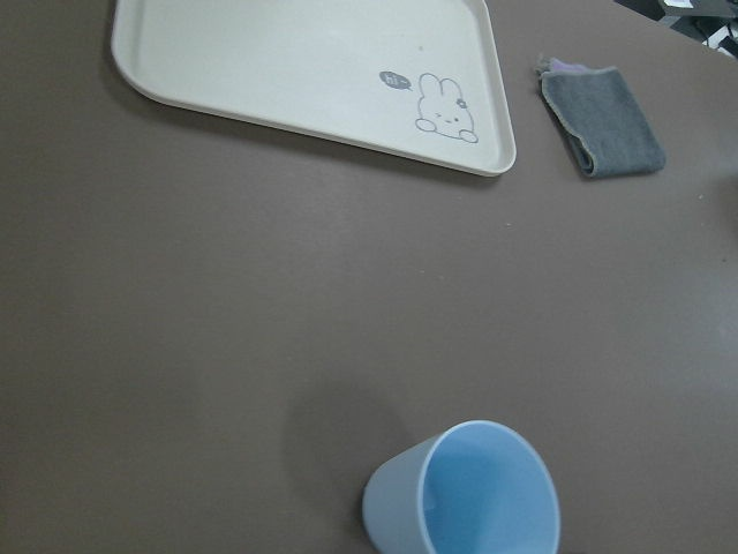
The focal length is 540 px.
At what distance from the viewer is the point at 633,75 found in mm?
606

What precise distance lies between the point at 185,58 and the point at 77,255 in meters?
0.155

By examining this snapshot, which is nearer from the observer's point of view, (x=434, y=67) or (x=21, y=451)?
(x=21, y=451)

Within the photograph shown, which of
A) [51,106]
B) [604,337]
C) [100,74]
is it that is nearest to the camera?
[51,106]

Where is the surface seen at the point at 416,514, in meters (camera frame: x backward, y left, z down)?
(-0.228, -0.020, 0.100)

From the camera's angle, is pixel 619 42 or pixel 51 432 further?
pixel 619 42

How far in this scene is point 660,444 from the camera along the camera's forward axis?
41.5 centimetres

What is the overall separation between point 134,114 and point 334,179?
0.431 feet

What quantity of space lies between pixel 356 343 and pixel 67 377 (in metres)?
0.158

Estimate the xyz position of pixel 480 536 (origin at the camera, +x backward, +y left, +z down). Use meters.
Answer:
(-0.286, -0.059, 0.136)

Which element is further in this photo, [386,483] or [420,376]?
[420,376]

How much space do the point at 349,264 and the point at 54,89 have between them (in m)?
0.202

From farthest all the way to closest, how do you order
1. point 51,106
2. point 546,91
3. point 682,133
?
point 682,133
point 546,91
point 51,106

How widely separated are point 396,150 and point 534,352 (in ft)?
0.591

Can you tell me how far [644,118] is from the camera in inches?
21.98

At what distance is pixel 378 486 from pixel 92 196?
0.727 ft

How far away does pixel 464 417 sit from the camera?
0.349m

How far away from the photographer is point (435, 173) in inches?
16.40

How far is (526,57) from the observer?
527mm

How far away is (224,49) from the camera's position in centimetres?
37.1

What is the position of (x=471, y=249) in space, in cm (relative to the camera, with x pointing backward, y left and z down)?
(-40.4, -7.6, -2.3)

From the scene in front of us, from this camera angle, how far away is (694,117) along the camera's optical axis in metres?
0.632

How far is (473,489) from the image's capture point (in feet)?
0.971
